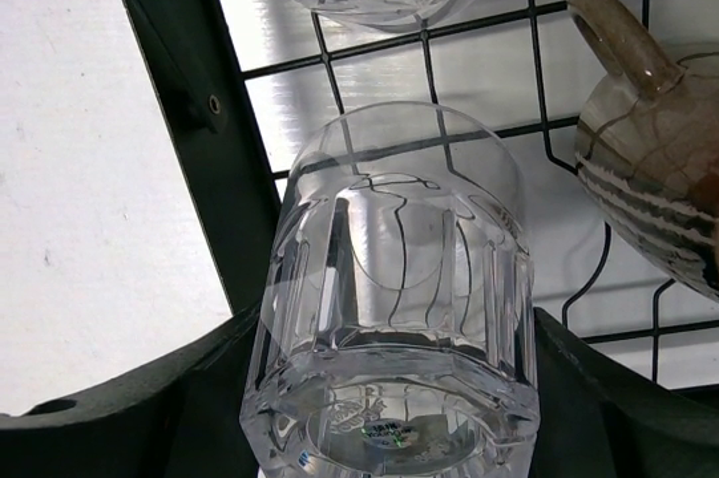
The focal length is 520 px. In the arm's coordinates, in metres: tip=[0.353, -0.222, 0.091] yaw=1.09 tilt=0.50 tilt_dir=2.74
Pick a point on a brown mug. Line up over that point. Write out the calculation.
Brown mug: pixel (713, 146)
Spot straight below the gripper: (402, 310)
Error right in the picture ≈ 0.066 m
Error up in the picture ≈ 0.053 m
Picture right, in the arm's axes = (cos(yaw), sin(yaw)) = (cos(1.09), sin(1.09)) = (0.462, 0.887)
Picture up, in the arm's axes = (-sin(yaw), cos(yaw)) = (-0.887, 0.462)
Move = error right × picture right + error up × picture up = 0.066 × (0.462, 0.887) + 0.053 × (-0.887, 0.462) = (-0.017, 0.083) m
New position = tip + move = (0.353, -0.222) + (-0.017, 0.083) = (0.336, -0.139) m
Distance to move = √((-0.017)² + 0.083²) = 0.085 m
Lined up already (within 0.02 m)? 0.085 ≥ 0.02, so no
